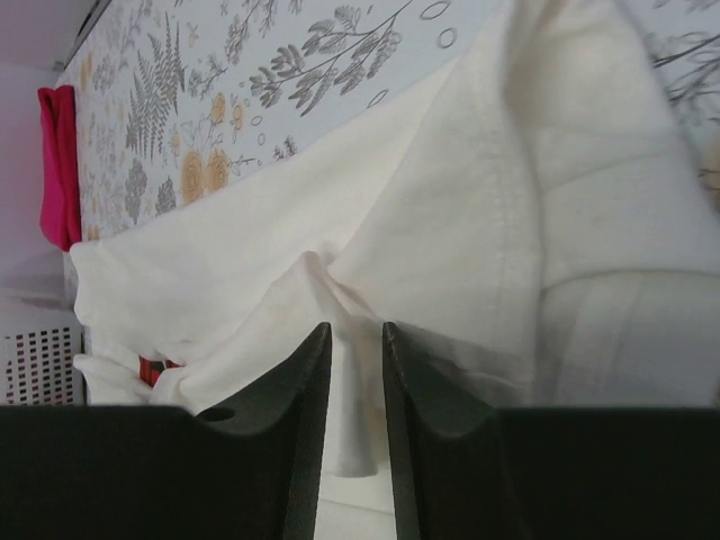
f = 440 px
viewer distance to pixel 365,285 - 6.1 in
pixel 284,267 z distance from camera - 7.9 in
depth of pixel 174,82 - 12.2 in
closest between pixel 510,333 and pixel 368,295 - Pixel 510,333
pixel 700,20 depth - 3.5 in
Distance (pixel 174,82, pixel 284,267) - 7.8 in
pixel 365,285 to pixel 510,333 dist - 2.1 in
